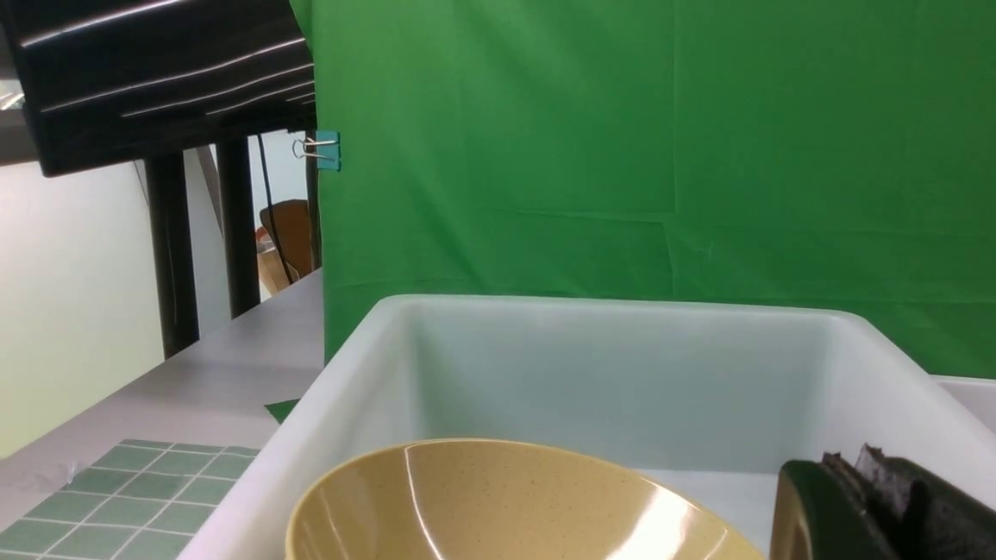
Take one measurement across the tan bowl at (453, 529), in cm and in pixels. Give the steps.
True size ≈ 21.4 cm
Opposite edges: (288, 530), (734, 530)
Apparent size = 734 - 288 = 446 px
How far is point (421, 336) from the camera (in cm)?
66.5
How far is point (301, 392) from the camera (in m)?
0.866
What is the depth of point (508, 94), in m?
0.652
